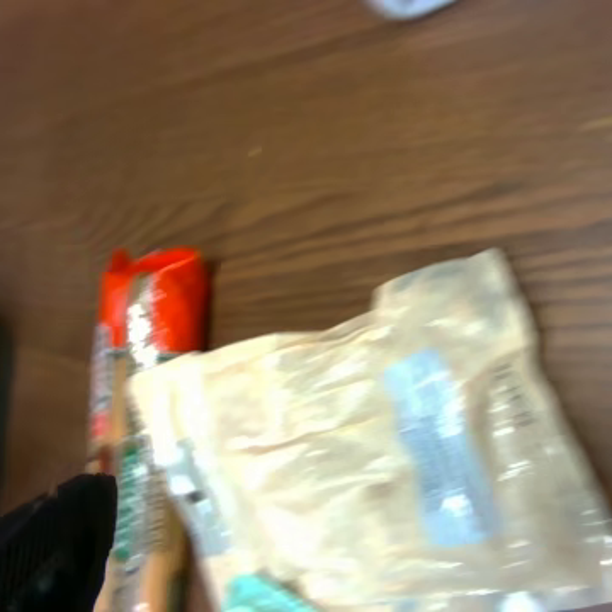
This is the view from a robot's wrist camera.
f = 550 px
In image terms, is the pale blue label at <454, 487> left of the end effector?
no
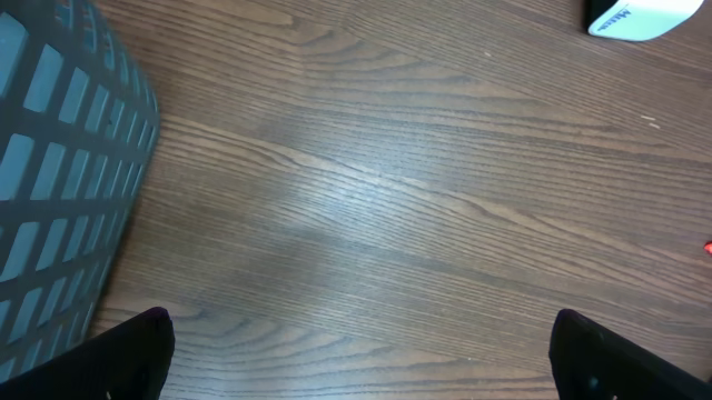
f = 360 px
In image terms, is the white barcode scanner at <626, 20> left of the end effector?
no
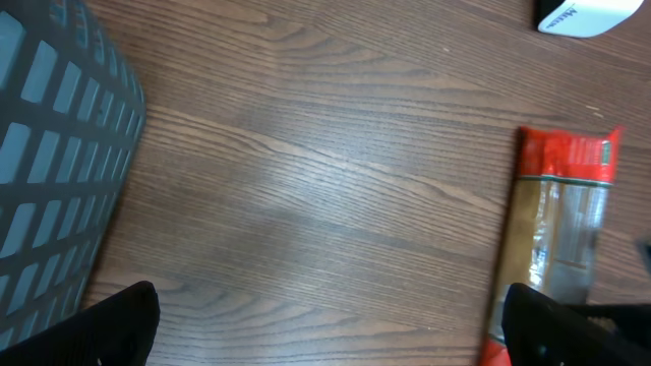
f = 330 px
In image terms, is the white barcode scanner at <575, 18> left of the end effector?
no
